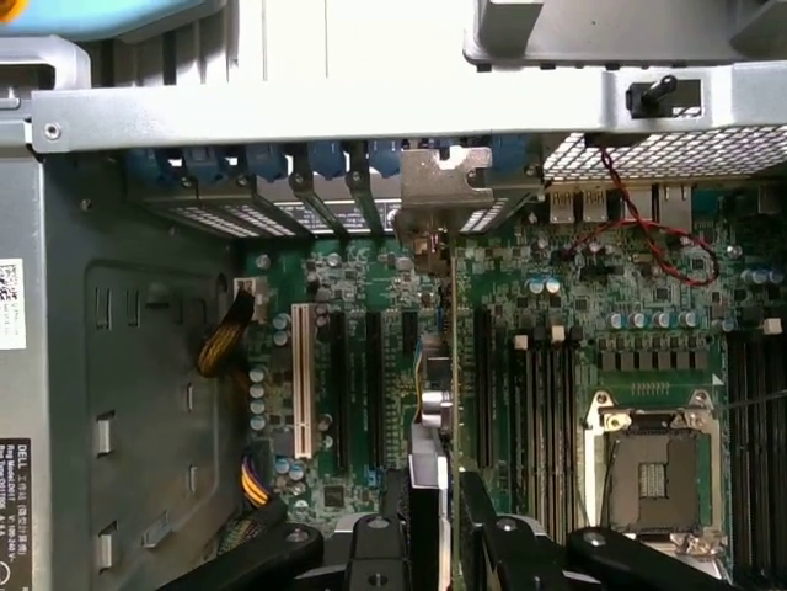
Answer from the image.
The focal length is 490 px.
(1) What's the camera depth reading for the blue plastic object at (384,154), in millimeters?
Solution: 158 mm
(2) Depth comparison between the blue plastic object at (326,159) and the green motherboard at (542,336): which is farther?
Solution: the green motherboard
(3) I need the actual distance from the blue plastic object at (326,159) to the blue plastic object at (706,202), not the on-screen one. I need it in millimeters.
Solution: 229 mm
